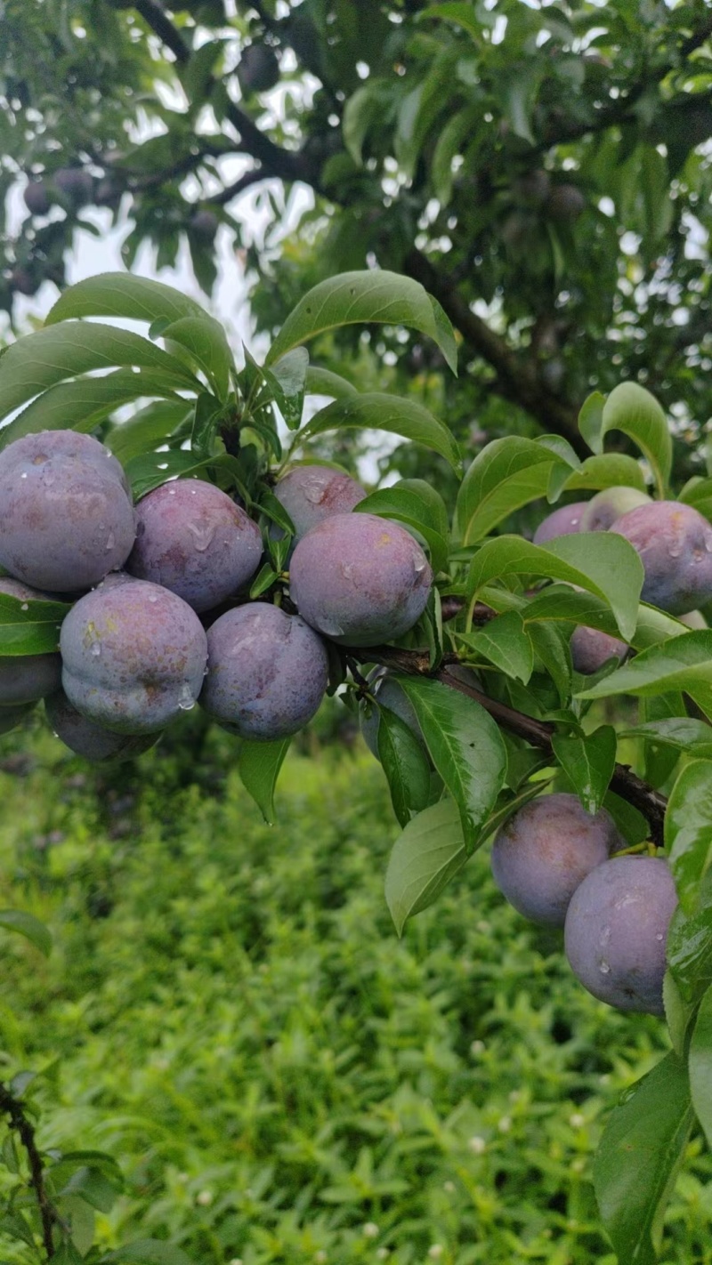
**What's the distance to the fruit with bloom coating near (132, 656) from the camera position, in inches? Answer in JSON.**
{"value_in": 14}

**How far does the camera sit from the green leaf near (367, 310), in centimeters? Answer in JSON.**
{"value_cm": 43}

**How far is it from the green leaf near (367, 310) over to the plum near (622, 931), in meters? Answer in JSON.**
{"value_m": 0.23}

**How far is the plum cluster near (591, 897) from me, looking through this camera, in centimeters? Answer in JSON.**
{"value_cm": 39}

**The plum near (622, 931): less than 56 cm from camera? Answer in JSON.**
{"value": true}

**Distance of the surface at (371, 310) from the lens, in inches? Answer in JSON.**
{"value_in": 17}

